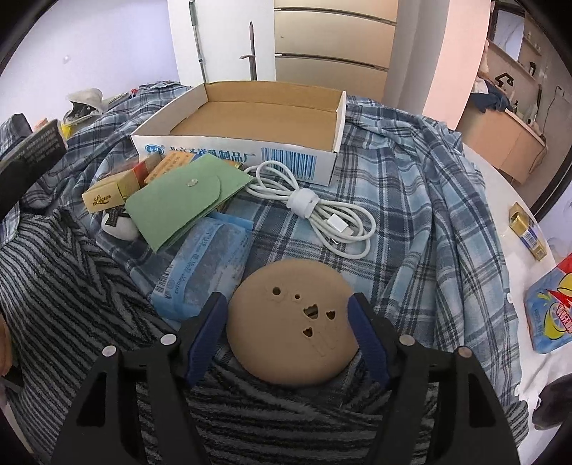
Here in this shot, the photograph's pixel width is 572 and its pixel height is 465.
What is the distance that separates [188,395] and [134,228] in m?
0.135

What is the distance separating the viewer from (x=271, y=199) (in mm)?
171

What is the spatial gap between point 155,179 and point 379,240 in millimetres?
200

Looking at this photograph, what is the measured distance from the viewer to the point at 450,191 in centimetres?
17.1

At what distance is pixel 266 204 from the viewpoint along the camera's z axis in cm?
18.7

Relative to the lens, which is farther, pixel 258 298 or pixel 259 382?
pixel 258 298

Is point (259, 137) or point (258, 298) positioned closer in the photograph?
point (258, 298)

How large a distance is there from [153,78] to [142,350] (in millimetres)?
3549

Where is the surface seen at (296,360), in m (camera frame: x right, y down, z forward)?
(0.006, 0.064, 0.103)

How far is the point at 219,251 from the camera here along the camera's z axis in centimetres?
13.2

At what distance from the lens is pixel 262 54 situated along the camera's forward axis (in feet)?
3.585

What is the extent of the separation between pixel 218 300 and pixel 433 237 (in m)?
0.170

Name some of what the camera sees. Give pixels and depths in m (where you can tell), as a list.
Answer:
- coiled white cable (314, 207)
- green pouch (178, 199): 0.154 m
- striped cloth (64, 285)

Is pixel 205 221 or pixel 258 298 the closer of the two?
pixel 258 298

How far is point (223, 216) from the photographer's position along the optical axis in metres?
0.154

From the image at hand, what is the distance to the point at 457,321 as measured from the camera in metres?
0.106

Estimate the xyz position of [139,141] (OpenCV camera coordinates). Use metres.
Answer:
(-0.174, -0.116, 0.201)

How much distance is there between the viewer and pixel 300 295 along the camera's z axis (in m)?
0.125
